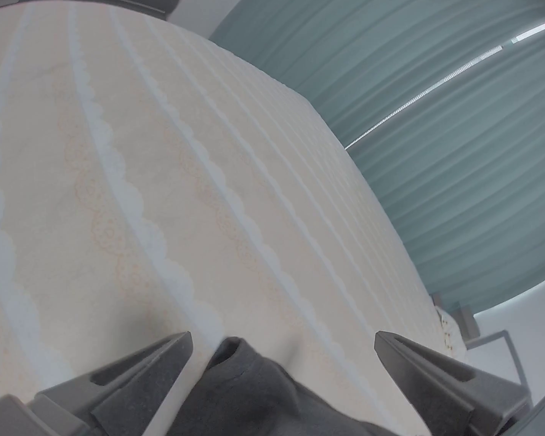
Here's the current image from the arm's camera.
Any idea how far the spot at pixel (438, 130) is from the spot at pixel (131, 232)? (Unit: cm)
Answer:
Roughly 148.6 centimetres.
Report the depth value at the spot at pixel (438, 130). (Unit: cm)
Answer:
The camera is 93.6 centimetres from the spot at pixel (438, 130).
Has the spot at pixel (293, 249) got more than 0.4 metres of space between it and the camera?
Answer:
no
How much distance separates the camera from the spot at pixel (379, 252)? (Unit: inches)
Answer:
About 17.4 inches from the camera.
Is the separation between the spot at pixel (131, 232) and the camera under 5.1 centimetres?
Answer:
no
